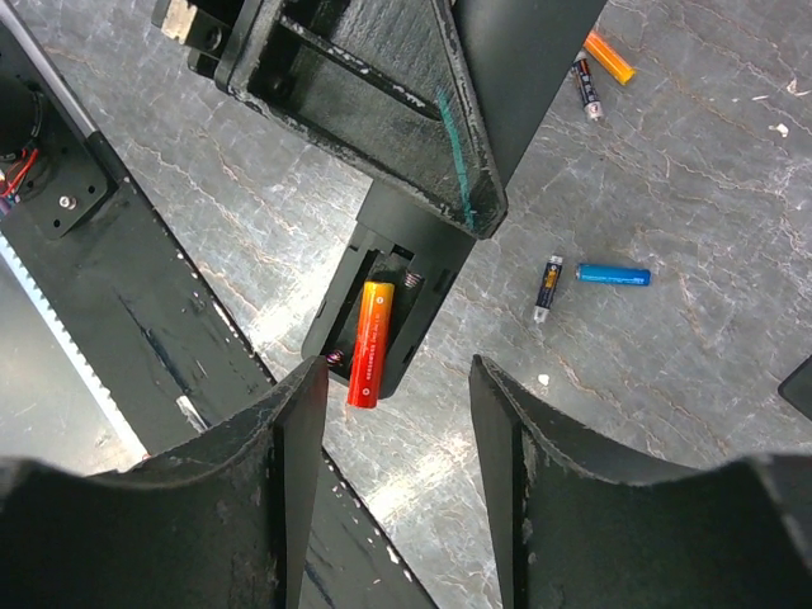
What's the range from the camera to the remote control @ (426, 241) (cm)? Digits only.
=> 15.8
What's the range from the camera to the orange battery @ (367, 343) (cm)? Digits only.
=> 16.8
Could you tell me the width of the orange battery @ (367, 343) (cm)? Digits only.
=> 1.1
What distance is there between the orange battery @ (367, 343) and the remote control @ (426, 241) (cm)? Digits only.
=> 4.0
